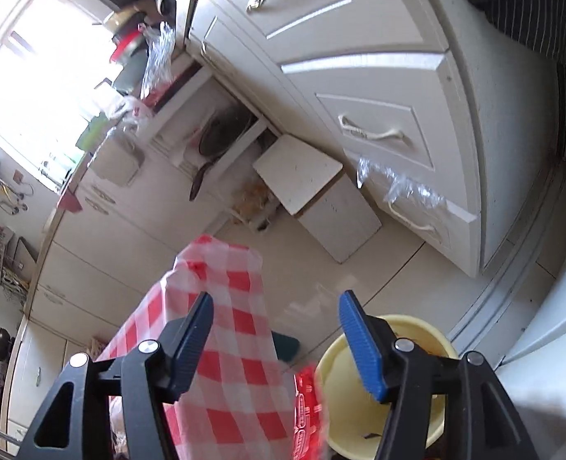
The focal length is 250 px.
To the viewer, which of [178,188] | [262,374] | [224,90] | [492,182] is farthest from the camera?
[178,188]

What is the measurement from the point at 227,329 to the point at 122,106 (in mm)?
844

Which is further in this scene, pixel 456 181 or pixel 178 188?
pixel 178 188

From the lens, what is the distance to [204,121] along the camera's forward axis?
0.930 meters

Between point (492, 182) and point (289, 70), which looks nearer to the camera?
point (492, 182)

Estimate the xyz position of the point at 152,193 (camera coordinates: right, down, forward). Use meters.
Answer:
(-0.585, -0.164, 1.026)

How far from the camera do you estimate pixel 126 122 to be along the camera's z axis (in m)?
0.738

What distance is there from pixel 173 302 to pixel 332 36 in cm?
44.8

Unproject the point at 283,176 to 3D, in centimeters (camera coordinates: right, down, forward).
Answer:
(0.1, -14.6, 68.5)

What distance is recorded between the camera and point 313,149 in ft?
2.185

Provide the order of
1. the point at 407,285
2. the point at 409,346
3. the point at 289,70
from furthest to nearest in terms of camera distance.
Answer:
the point at 407,285 → the point at 289,70 → the point at 409,346

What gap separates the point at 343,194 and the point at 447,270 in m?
0.320

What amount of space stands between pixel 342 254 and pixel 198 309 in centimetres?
64.7

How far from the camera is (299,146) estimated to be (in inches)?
28.38

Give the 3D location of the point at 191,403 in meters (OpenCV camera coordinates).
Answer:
(-0.115, 0.219, 0.250)

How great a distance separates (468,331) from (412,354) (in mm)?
526

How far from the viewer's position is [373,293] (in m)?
0.615

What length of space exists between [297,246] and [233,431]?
0.663 metres

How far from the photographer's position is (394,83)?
0.668 feet

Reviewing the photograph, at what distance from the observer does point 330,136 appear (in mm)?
515

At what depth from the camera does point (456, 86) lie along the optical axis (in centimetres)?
14.7

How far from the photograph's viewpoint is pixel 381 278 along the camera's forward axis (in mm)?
620

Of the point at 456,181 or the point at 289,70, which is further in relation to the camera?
the point at 289,70
